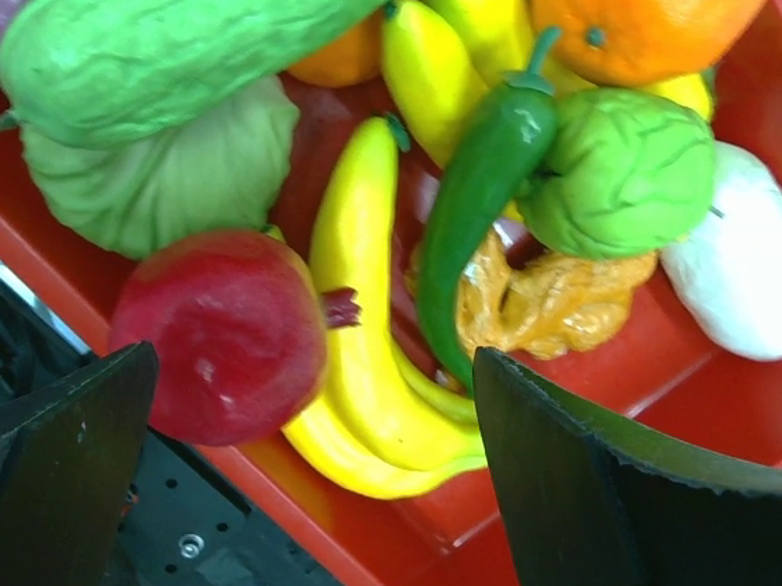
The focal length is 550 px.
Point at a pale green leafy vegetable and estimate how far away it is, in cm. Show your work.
Position in the image: (210, 173)
Edges: (46, 200), (289, 149)
Size in pixels = sqrt((289 - 46)^2 + (200 - 149)^2) = 248 px
Actual size ≈ 9.0 cm
Depth = focal length * actual size / size in pixels = 550 * 9.0 / 248 = 20.0 cm
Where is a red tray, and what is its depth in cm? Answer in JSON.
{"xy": [435, 546], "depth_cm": 33.0}
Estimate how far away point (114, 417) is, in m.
0.121
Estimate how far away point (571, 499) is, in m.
0.088
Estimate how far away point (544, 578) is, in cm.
9.9
